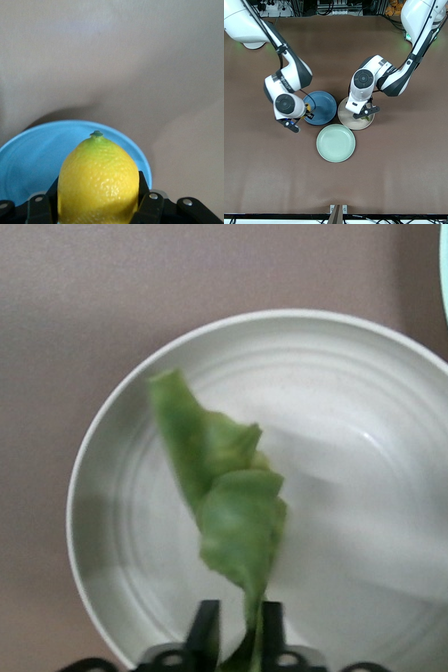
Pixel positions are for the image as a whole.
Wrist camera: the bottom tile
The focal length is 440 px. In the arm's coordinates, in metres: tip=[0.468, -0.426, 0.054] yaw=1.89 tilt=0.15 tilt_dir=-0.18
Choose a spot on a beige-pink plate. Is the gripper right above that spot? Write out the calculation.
Beige-pink plate: at (391, 515)
Where the gripper would land: (240, 640)
Gap right in the picture ≈ 0.063 m
Gap up in the picture ≈ 0.034 m
Picture right, in the arm's axes = (cos(yaw), sin(yaw)) = (cos(1.89), sin(1.89)) = (-0.314, 0.949)
Picture up, in the arm's axes = (-sin(yaw), cos(yaw)) = (-0.949, -0.314)
Move = gap right × picture right + gap up × picture up = 0.063 × (-0.314, 0.949) + 0.034 × (-0.949, -0.314) = (-0.052, 0.049) m
Target = tip + move = (0.468, -0.426) + (-0.052, 0.049) = (0.416, -0.377) m
Distance to move = √((-0.052)² + 0.049²) = 0.071 m
Lined up (within 0.02 m)? 0.071 ≥ 0.02, so no
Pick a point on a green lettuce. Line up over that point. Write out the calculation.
Green lettuce: at (224, 505)
Where the gripper would land: (240, 640)
Gap right in the picture ≈ -0.004 m
Gap up in the picture ≈ 0.053 m
Picture right, in the arm's axes = (cos(yaw), sin(yaw)) = (cos(1.89), sin(1.89)) = (-0.314, 0.949)
Picture up, in the arm's axes = (-sin(yaw), cos(yaw)) = (-0.949, -0.314)
Move = gap right × picture right + gap up × picture up = -0.004 × (-0.314, 0.949) + 0.053 × (-0.949, -0.314) = (-0.049, -0.020) m
Target = tip + move = (0.468, -0.426) + (-0.049, -0.020) = (0.419, -0.446) m
Distance to move = √((-0.049)² + (-0.020)²) = 0.053 m
Lined up before the move (within 0.02 m)? 0.053 ≥ 0.02, so no
